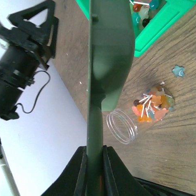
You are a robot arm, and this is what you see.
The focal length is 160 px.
Measured from the camera, the bin @ (154, 28) is 22.4 cm away.
By my estimate, the spot at (128, 46) is 8.1 cm from the camera.
The green scoop @ (109, 49) appears at a camera distance of 8.0 cm.
The segment joining the green scoop @ (109, 49) and the bin @ (154, 28) has a length of 17.8 cm.
The z-distance from the camera to the spot at (131, 128) is 26.0 cm.
The camera depth at the spot at (173, 12) is 20.2 cm.
The spot at (58, 176) sits 73.3 cm from the camera.
